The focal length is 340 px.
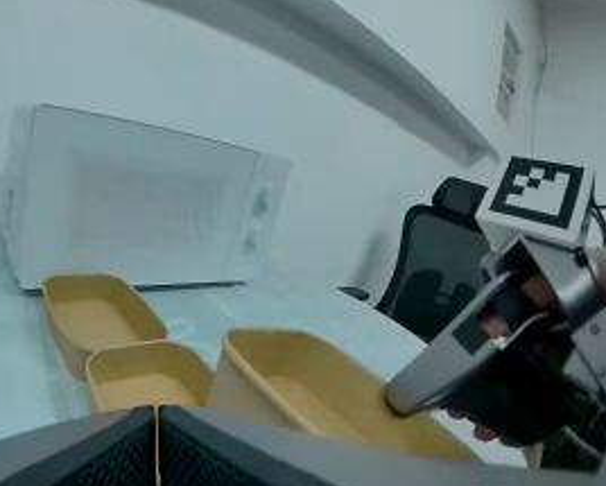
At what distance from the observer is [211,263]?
0.574 metres

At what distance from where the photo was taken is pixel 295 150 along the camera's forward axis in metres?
1.137

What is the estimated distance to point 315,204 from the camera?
129.8cm

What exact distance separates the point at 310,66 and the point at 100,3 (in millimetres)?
678

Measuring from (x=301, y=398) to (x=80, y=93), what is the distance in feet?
2.453

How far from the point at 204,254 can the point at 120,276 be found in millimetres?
153

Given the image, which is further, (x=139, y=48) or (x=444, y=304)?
(x=444, y=304)

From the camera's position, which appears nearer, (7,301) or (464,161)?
(7,301)

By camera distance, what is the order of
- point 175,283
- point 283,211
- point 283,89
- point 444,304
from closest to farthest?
1. point 175,283
2. point 283,89
3. point 283,211
4. point 444,304

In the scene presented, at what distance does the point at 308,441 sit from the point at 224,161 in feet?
1.588

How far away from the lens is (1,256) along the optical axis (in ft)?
1.301

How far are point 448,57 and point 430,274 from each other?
899mm

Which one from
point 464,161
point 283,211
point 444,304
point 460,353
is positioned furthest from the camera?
point 464,161

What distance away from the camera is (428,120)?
173.1cm

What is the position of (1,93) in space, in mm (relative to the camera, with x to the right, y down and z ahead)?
(-588, -330, 479)

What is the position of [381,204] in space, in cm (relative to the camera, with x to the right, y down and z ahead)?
(34.9, -16.8, 162.7)

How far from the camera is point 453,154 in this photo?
80.63 inches

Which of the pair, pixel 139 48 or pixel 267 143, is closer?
pixel 139 48

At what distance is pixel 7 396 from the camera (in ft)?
0.656

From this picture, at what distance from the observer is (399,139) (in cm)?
157.5

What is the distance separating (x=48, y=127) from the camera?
0.297 m

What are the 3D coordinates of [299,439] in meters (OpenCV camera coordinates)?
(0.002, 0.052, 0.089)

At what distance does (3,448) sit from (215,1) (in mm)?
1008
